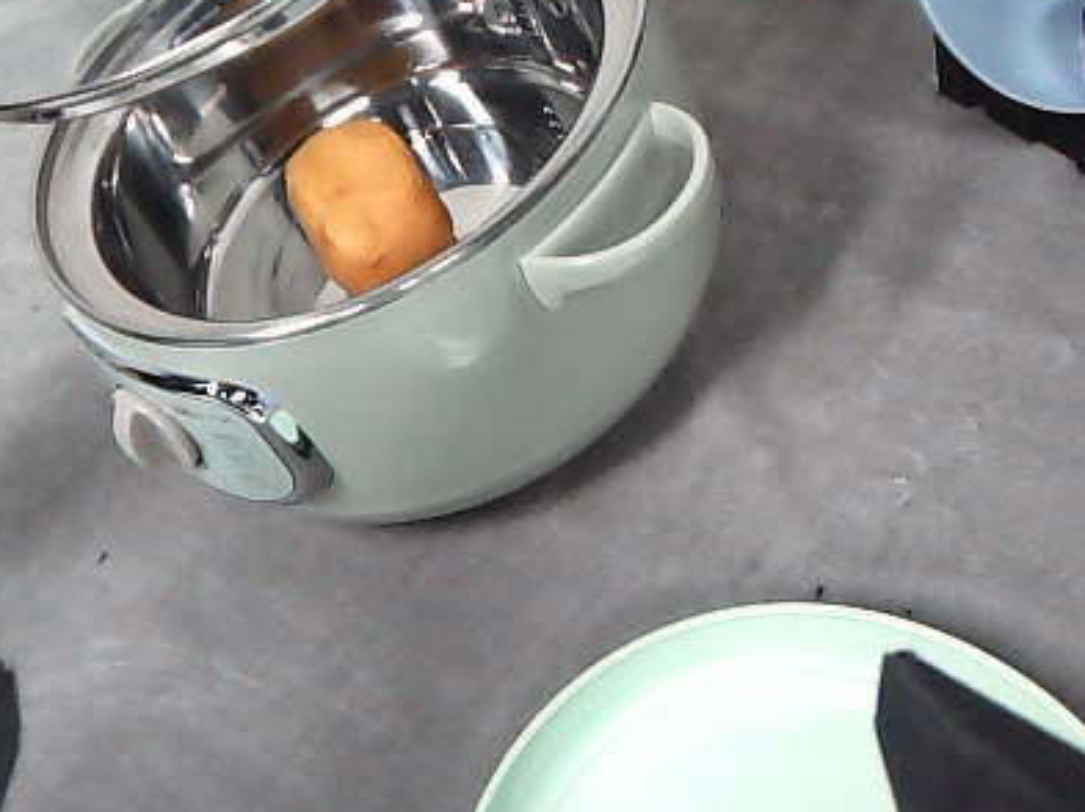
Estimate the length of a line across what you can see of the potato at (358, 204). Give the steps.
True span: about 5.0 cm
Edge pixels: (306, 234), (421, 169)
Span in the image = sqrt((421 - 306)^2 + (234 - 169)^2) = 132 px
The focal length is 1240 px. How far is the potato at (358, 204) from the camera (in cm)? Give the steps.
Distance from the camera = focal length * true span / span in the image = 1240 * 5.0 / 132 = 47.0 cm
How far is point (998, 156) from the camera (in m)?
0.49
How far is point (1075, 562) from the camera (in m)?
0.39
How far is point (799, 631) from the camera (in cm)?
38.7
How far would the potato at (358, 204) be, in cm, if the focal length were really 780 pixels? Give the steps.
Distance from the camera = focal length * true span / span in the image = 780 * 5.0 / 132 = 29.5 cm
